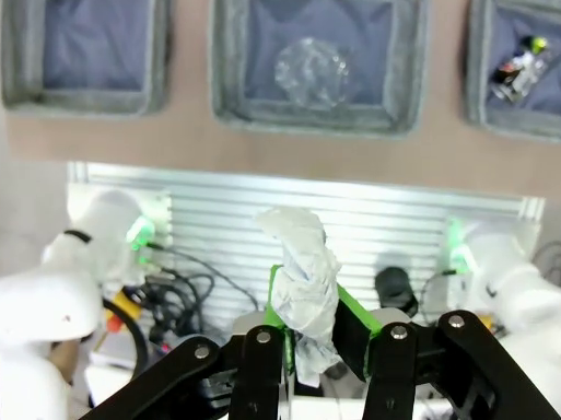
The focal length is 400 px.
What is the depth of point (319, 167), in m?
0.628
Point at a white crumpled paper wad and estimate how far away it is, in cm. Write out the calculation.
Location: (305, 267)
Edges: (269, 300), (337, 289)
Span in pixels = sqrt((337 - 269)^2 + (300 - 289)^2) = 69 px
True span: about 2.1 cm
Depth = focal length * true span / span in pixels = 400 * 2.1 / 69 = 12.2 cm
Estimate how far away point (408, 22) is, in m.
0.523
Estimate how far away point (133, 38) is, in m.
0.559
